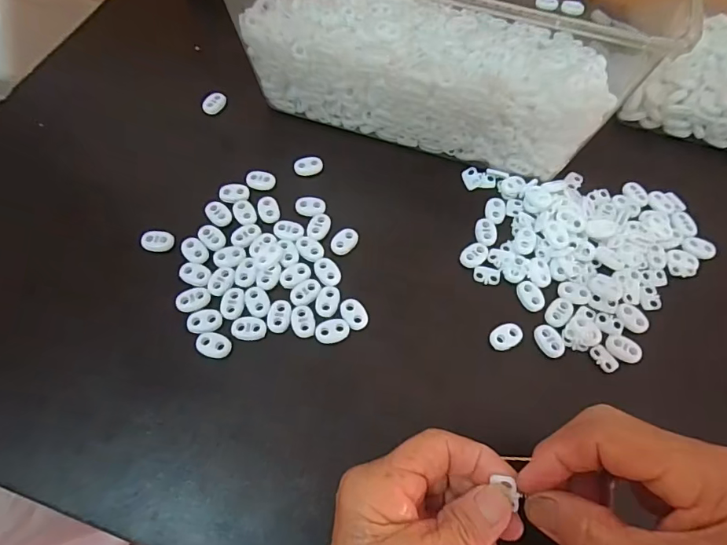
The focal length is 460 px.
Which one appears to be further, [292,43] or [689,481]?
[292,43]

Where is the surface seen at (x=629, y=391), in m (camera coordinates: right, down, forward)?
(0.168, 0.075, 0.291)

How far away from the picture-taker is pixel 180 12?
0.445m

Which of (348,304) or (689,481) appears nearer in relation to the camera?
(689,481)

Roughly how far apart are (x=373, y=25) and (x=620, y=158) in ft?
0.758

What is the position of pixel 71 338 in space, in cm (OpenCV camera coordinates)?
(-19.7, 4.4, 30.9)

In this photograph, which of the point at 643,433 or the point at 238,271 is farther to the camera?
the point at 238,271

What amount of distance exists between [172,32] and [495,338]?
1.338 feet

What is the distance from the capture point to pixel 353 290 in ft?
1.049

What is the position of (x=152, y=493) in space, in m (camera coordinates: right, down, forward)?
(-0.119, 0.125, 0.260)

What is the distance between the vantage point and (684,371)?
29.5cm

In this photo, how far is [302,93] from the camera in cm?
37.2

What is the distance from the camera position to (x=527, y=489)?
0.668 feet

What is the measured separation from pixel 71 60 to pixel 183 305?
28.5 cm

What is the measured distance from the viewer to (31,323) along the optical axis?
0.317 metres

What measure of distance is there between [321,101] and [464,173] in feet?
0.425

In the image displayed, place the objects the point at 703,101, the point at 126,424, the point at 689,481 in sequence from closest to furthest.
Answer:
1. the point at 689,481
2. the point at 126,424
3. the point at 703,101

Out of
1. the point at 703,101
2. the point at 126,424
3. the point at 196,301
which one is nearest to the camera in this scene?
the point at 126,424

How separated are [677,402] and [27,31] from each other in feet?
2.375

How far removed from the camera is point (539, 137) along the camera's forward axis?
0.326 m

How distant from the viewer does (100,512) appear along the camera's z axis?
253 mm

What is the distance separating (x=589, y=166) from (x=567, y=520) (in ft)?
0.941

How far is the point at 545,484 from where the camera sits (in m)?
0.200
